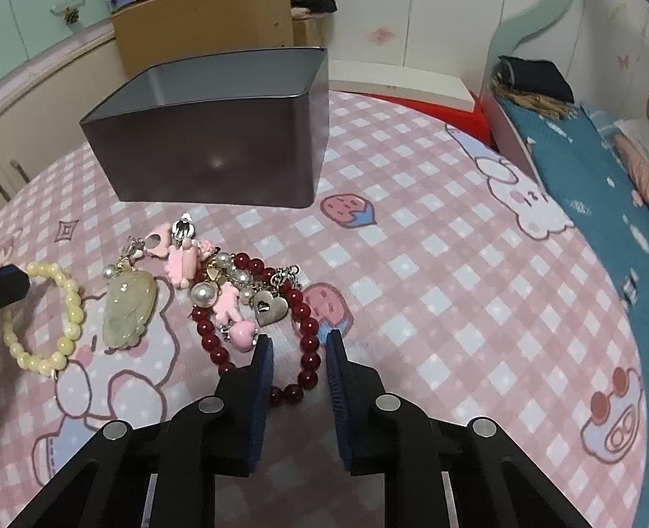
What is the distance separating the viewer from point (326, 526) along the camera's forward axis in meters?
0.086

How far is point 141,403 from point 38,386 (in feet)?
0.242

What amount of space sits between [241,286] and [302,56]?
162mm

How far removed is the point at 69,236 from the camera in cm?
17.1

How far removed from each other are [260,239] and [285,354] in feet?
0.215

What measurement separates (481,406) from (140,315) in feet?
0.523

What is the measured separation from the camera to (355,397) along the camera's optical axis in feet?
0.271

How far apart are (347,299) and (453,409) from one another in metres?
0.069

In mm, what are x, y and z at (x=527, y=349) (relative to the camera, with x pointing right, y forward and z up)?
(100, 126, -40)

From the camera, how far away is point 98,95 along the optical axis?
2.105ft

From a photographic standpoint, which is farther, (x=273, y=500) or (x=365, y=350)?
(x=365, y=350)

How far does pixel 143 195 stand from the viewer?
0.182 metres

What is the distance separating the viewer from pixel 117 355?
0.123 metres

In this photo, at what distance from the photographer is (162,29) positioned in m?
0.581

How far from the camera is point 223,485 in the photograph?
0.093 meters

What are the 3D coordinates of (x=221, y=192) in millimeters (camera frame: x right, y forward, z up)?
(-60, 174, 42)

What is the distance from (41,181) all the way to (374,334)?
34.8cm

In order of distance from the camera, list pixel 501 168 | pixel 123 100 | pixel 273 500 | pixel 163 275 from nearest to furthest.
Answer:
1. pixel 273 500
2. pixel 163 275
3. pixel 123 100
4. pixel 501 168

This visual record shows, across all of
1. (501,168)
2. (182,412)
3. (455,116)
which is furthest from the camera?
(455,116)

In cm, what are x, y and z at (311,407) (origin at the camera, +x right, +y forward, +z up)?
(-0.4, 11.4, -5.6)

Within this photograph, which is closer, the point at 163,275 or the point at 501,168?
the point at 163,275

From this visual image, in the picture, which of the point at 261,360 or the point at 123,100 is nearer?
the point at 261,360

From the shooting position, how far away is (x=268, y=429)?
10.8 centimetres
